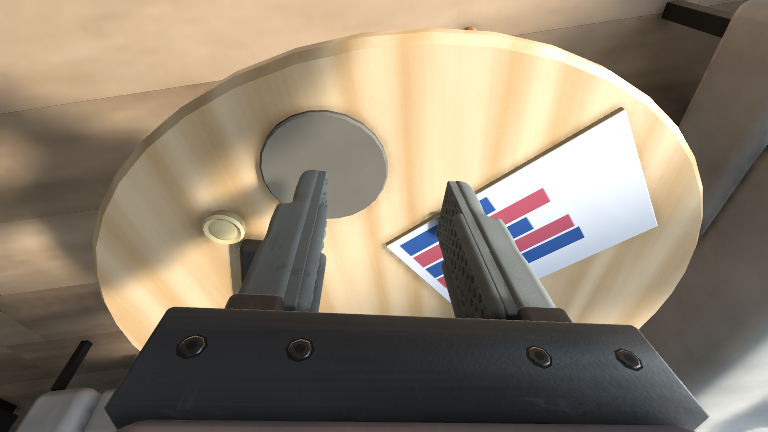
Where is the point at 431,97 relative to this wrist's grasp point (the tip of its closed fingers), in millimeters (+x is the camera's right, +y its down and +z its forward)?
(30, -70, 64)

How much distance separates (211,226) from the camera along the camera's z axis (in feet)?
0.87

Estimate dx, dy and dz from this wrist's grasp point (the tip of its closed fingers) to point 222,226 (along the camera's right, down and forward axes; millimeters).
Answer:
(-125, 14, 111)

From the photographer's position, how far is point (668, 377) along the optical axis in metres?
0.06

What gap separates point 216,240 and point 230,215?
0.093 ft

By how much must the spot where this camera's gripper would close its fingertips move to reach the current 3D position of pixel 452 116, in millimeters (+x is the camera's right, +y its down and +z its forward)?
(45, -61, 74)

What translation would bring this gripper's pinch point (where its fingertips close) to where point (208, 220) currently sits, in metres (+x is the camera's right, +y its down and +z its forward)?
(-0.134, 0.009, 0.106)

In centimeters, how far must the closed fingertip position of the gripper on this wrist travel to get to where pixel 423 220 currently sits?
13.8

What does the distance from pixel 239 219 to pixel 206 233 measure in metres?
0.03

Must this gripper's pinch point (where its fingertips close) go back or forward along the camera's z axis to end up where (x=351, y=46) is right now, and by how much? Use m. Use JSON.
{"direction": "forward", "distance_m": 0.043}

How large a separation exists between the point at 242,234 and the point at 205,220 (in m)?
0.03

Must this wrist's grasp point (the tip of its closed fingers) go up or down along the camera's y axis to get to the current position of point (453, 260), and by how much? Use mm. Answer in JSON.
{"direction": "down", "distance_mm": 23}

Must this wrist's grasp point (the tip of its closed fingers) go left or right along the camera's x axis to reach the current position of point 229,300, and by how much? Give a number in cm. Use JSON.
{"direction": "left", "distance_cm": 3.5}

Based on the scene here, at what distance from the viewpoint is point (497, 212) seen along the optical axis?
281mm

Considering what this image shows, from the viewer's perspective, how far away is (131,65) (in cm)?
56.9

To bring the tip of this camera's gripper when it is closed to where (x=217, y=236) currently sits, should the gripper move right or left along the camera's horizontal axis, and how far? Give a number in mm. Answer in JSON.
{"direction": "left", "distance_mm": 132}

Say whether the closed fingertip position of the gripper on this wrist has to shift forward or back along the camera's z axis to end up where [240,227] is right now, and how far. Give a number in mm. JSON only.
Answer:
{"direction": "forward", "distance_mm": 114}

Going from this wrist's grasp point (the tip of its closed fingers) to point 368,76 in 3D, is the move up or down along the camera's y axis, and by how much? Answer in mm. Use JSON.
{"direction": "up", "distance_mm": 79}

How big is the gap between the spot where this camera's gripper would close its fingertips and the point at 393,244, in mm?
147

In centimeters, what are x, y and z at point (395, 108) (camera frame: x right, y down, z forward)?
(0.7, -6.9, 22.1)
